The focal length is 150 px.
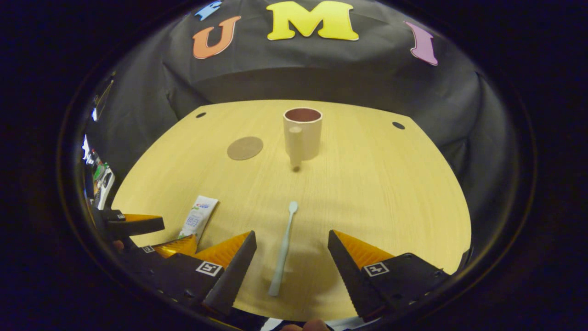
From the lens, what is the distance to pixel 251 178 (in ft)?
0.907

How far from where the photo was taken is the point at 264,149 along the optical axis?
0.337 m

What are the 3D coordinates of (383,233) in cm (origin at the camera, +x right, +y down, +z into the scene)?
(14.4, 11.8, 18.5)

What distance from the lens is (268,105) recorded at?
0.540 meters

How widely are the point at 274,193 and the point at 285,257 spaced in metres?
0.124

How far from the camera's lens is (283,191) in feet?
0.835

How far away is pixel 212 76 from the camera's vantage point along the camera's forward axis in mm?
480

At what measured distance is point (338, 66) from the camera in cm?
40.3

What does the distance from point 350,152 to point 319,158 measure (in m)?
0.079

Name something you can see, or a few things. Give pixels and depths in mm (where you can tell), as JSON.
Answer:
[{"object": "cup", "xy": [302, 134]}, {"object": "coaster", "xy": [245, 148], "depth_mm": 344}]

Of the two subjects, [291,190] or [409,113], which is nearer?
[291,190]

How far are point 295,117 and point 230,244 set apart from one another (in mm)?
287

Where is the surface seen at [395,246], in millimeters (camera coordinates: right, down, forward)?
(162, 142, 164)

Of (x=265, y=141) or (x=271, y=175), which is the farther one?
(x=265, y=141)

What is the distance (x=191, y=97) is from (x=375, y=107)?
3.100 feet

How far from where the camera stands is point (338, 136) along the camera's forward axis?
367mm

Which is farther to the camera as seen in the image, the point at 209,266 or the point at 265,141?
the point at 265,141

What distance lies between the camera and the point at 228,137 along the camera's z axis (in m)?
0.384
